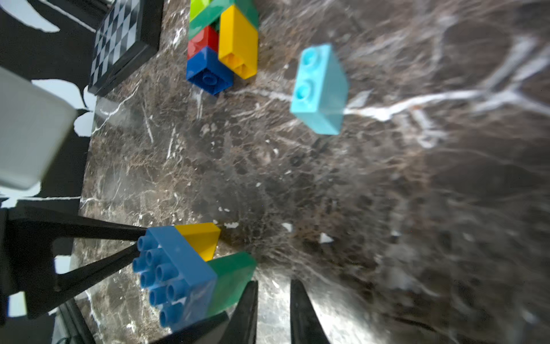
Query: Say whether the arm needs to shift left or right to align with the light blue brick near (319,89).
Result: right
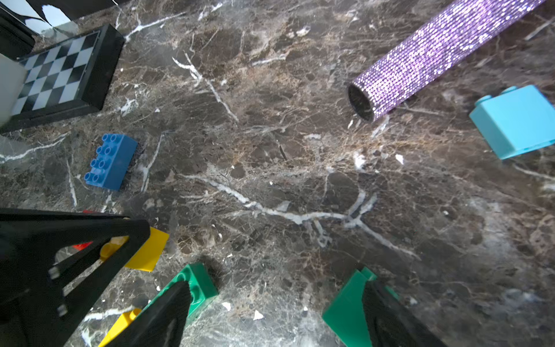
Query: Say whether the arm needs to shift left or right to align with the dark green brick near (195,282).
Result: left
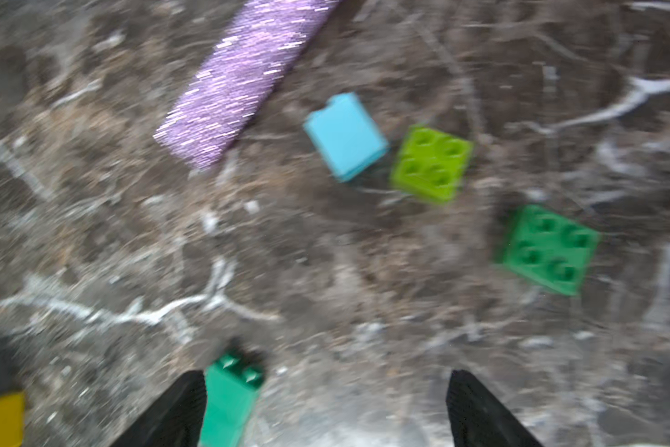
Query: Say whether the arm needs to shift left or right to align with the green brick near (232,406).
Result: left
